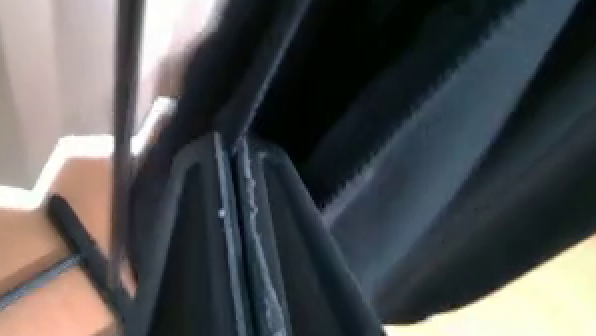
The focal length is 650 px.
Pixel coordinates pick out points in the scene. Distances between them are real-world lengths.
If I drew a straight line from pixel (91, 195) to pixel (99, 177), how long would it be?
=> Looks like 1.7in.
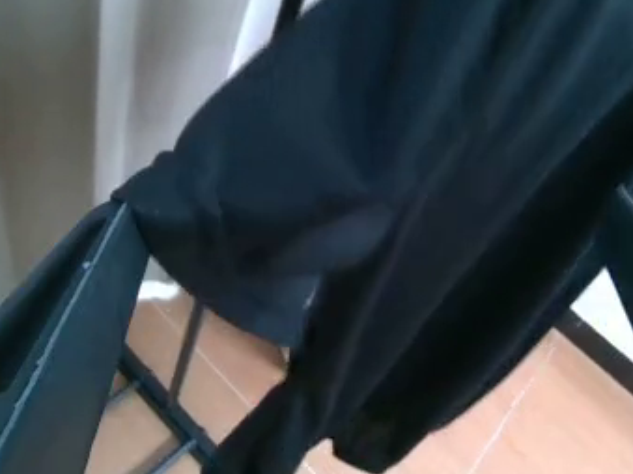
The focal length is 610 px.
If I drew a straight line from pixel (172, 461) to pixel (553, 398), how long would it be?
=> Looks like 37.6in.
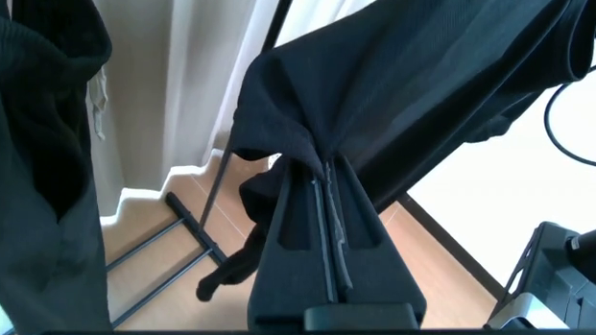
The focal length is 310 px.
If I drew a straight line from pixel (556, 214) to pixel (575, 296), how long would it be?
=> Looks like 39.5in.
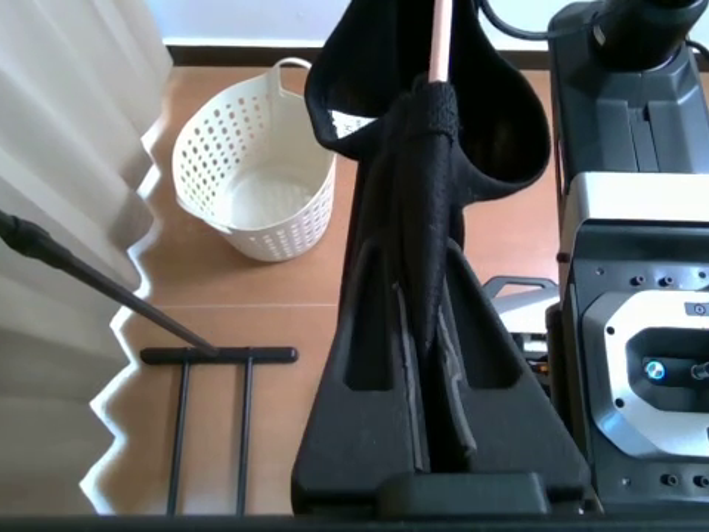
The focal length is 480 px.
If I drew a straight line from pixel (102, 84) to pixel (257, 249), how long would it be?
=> Looks like 20.8in.
